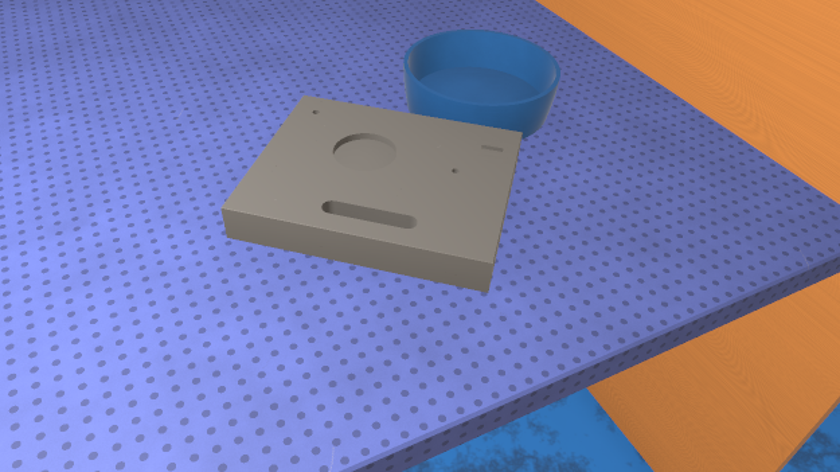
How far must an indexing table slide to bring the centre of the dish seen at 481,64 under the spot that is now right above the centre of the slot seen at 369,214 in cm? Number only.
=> 22.2
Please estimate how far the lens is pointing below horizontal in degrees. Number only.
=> 43
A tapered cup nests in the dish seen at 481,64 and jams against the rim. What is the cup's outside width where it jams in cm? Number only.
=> 13.7
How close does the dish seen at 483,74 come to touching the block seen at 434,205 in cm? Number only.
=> 0.8
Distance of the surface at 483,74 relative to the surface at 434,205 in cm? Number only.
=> 24.6
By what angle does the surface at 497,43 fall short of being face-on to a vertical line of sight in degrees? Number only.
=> 86
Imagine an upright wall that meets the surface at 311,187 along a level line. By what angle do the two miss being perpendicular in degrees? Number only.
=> 0
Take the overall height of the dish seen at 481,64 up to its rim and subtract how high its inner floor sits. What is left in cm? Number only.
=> 3.7
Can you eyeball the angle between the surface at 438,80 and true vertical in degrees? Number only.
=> 89
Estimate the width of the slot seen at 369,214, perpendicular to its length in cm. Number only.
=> 1.4
